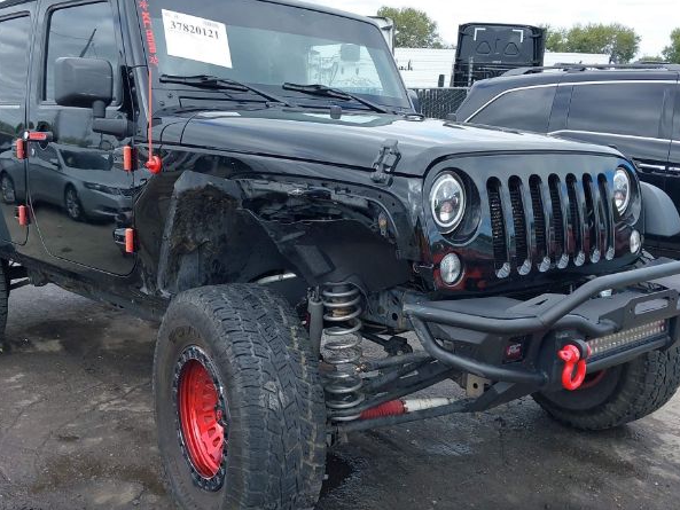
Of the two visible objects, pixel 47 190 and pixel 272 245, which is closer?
pixel 272 245

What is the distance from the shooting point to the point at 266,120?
113 inches

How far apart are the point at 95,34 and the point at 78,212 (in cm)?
80

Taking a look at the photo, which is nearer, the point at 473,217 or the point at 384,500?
the point at 473,217

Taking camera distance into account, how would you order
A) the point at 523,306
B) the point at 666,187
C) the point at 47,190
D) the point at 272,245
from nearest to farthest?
the point at 523,306, the point at 272,245, the point at 47,190, the point at 666,187

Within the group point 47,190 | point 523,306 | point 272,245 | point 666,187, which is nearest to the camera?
point 523,306

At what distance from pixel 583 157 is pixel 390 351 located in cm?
103

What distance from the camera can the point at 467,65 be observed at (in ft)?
49.5

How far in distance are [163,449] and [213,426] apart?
222 millimetres

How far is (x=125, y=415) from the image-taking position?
3.89 metres

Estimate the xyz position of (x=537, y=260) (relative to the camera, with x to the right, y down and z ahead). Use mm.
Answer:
(645, 19, 2535)

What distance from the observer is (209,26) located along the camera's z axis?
3.32 m

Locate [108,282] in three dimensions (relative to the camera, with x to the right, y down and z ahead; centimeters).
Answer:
(-106, 13, 354)

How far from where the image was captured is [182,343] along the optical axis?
2798 millimetres

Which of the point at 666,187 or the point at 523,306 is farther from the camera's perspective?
the point at 666,187

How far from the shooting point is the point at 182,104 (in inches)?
124

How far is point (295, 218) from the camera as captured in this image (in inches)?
104

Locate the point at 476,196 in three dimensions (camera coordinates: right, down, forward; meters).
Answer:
(0.42, -0.18, 2.38)

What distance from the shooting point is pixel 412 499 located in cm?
312

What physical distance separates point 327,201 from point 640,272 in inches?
40.2

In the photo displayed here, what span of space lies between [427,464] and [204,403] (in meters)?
1.09

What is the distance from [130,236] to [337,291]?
1.08 m

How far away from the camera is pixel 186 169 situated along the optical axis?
2870 millimetres
